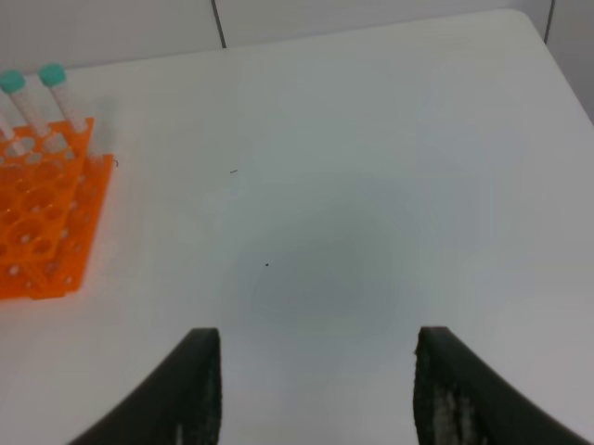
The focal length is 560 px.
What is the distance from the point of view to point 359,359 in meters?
0.399

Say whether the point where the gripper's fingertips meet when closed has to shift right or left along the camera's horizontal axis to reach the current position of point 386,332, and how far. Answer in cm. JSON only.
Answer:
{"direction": "right", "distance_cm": 6.2}

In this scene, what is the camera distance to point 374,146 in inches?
21.19

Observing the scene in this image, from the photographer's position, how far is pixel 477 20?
2.133ft

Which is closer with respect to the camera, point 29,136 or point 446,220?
point 446,220

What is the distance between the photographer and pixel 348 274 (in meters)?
0.446

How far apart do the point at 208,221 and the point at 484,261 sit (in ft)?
0.776

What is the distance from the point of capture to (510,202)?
47.4 cm

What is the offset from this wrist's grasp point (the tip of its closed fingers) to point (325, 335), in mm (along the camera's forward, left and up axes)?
(295, -18, -50)

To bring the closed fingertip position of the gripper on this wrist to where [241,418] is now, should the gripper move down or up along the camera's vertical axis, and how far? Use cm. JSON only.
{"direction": "down", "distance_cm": 10.0}

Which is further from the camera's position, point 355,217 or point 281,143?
point 281,143

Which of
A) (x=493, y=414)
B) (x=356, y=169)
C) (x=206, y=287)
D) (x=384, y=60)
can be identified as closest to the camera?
(x=493, y=414)

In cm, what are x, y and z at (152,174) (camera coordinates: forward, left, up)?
(55.1, 14.0, 5.1)

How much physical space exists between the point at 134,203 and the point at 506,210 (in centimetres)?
33.3

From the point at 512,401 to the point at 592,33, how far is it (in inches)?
28.49

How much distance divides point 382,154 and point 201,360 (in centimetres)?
45.0

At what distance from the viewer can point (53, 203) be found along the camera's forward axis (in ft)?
1.536

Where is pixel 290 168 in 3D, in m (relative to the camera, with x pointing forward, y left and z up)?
(0.534, 0.004, 0.056)

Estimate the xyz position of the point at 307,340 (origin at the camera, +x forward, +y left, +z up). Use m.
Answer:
(0.414, -0.009, -0.085)

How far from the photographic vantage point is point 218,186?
529 millimetres

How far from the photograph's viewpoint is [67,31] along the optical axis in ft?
2.177

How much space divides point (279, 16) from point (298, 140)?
0.190 m

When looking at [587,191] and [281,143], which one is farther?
[281,143]

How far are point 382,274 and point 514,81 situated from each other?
0.903ft

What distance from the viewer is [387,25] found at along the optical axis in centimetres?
66.9

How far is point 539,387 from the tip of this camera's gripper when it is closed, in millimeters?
306

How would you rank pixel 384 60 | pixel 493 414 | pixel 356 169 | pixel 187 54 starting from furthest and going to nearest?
pixel 187 54
pixel 384 60
pixel 356 169
pixel 493 414
